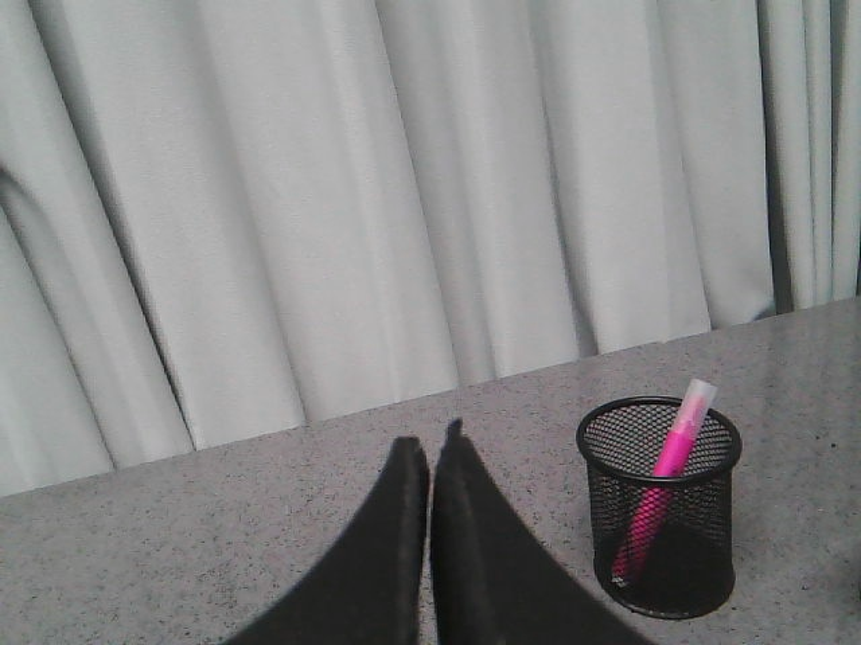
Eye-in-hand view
Measured along its longest side, the bin is about 0.126 m.
The real-world distance between the bin at (700, 566) and the pen at (669, 458) is approximately 0.059 m.
